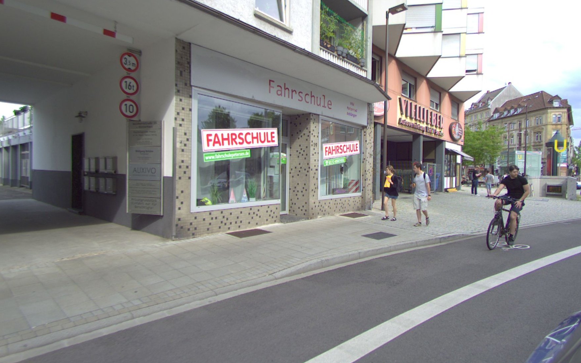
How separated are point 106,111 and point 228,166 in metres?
3.51

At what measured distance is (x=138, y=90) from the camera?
707cm

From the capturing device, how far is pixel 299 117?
9707 millimetres

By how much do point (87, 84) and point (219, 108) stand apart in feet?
16.1

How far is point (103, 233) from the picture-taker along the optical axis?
22.5 ft

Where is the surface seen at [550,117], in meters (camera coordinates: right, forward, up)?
(54.62, 68.59, 13.00)

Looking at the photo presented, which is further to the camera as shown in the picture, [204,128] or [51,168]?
[51,168]

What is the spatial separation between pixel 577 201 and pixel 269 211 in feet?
63.8

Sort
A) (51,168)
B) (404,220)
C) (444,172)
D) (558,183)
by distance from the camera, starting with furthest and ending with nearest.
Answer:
(558,183) > (444,172) > (51,168) > (404,220)

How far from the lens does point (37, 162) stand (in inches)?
528

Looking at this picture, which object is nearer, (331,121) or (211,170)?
(211,170)

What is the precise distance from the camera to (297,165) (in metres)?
9.71

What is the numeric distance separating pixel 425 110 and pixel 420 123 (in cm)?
119

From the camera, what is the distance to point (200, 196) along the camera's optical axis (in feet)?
24.9

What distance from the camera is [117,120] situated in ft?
26.3

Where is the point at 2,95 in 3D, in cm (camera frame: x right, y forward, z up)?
(-1068, 1220, 308)

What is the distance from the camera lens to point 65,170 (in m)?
10.9

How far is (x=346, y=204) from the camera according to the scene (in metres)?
11.0

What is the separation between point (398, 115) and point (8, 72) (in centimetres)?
1545

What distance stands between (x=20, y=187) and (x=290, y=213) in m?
18.7

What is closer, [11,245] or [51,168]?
[11,245]

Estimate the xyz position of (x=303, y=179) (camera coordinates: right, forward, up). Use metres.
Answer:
(0.37, 9.60, 0.05)

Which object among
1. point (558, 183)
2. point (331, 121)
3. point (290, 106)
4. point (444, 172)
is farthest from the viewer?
point (558, 183)
